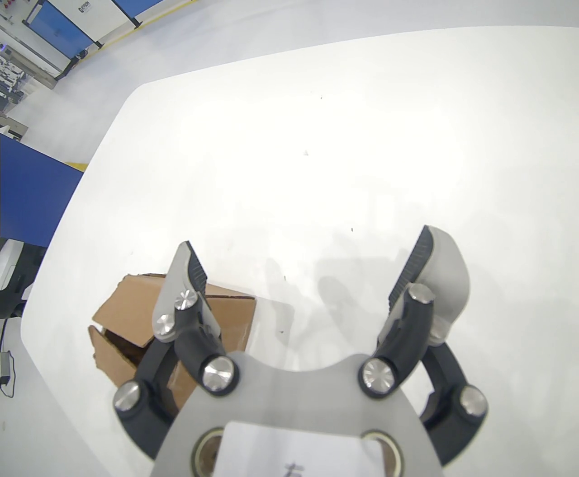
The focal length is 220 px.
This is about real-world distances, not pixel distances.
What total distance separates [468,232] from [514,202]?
0.043 meters

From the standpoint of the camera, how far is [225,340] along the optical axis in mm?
172

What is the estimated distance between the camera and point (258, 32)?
1.694m

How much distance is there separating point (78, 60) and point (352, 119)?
6.266 m

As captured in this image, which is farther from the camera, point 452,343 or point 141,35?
point 141,35

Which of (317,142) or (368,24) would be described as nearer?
(317,142)

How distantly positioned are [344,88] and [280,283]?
0.243m

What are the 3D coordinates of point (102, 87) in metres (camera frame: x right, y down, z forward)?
(-2.570, -1.805, 2.635)

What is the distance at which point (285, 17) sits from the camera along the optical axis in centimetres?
163.9

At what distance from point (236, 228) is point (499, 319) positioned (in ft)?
0.793

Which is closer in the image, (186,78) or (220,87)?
(220,87)

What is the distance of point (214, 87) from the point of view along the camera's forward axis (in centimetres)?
37.2

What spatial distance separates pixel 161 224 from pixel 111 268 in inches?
4.29

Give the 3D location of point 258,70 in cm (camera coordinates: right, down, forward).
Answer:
(-6.1, -24.8, 34.3)

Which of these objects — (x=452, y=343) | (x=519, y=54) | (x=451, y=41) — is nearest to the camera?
(x=452, y=343)

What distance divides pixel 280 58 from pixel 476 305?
1.305ft

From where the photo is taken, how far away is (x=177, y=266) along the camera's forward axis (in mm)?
95

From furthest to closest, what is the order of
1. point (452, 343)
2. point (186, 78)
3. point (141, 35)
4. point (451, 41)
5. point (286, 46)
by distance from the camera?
1. point (141, 35)
2. point (286, 46)
3. point (186, 78)
4. point (451, 41)
5. point (452, 343)

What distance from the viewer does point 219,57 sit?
5.791ft

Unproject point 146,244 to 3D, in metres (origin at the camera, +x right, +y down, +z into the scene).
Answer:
(-0.211, 0.029, 0.295)

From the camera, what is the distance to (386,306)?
6.76 inches

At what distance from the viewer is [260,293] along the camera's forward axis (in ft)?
0.695

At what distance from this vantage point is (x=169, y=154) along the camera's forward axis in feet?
1.146
